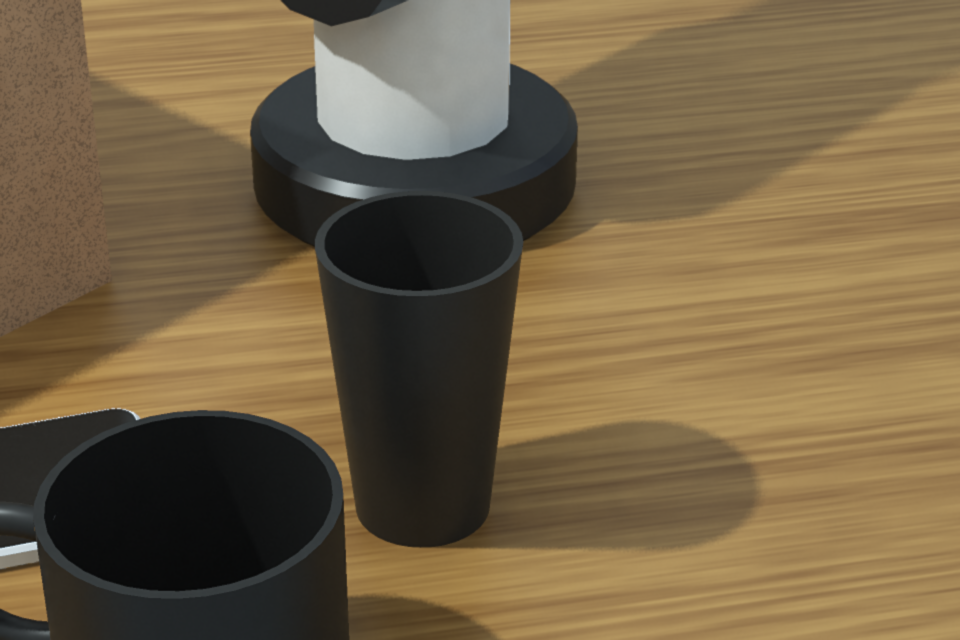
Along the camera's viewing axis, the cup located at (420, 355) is 623mm out.
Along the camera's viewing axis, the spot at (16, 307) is 782mm out.
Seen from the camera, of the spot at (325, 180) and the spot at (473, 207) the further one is the spot at (325, 180).
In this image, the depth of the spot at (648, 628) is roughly 640mm.
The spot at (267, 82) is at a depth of 969mm.
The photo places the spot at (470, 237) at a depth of 663mm.
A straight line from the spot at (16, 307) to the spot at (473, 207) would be 217mm long.
